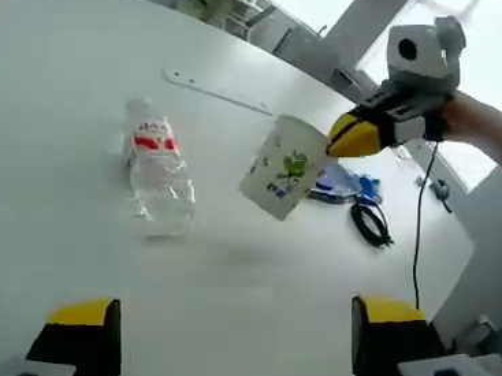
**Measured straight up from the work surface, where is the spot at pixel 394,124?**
about 0.204 metres

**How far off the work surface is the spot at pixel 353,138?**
about 0.171 metres

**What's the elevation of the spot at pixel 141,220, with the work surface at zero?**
about 0.000 metres

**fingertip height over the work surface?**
about 0.122 metres

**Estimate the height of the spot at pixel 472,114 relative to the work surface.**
about 0.279 metres

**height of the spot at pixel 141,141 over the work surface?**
about 0.047 metres

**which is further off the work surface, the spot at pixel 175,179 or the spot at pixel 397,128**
the spot at pixel 397,128

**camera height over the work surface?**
about 0.224 metres

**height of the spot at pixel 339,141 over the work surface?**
about 0.160 metres

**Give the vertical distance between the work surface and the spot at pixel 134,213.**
about 0.000 metres

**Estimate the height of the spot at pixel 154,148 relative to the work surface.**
about 0.052 metres

